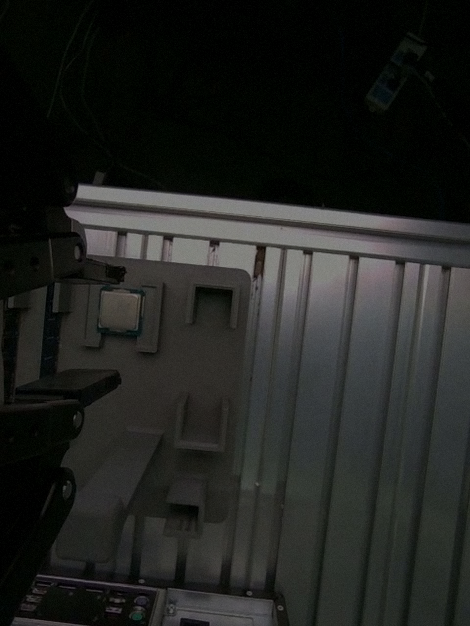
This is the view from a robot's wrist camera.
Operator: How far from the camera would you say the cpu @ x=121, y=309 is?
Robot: 12.3 inches
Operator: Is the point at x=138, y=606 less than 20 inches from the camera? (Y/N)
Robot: Y
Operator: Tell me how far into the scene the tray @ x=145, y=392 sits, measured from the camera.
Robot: 12.9 inches
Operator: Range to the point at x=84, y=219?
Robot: 13.0 inches
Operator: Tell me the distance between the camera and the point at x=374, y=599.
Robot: 13.1 inches
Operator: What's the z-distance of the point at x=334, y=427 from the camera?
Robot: 13.2 inches
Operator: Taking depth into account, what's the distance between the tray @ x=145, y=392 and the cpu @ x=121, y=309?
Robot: 2.9 inches
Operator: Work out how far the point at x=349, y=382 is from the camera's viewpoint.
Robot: 13.0 inches
